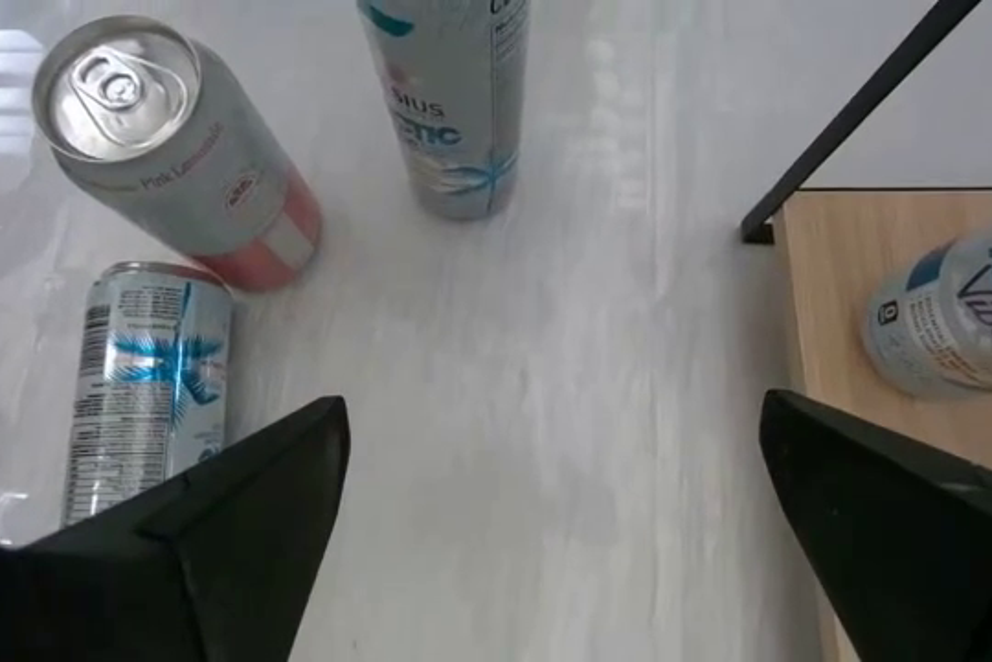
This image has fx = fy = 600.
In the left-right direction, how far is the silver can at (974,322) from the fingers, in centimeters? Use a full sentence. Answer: In the left-right direction, the silver can at (974,322) is displaced from the claw by 14.1 cm to the right.
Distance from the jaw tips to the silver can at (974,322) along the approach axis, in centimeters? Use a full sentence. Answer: For the fingertips to be even with the silver can at (974,322), the arm must advance 8.4 cm.
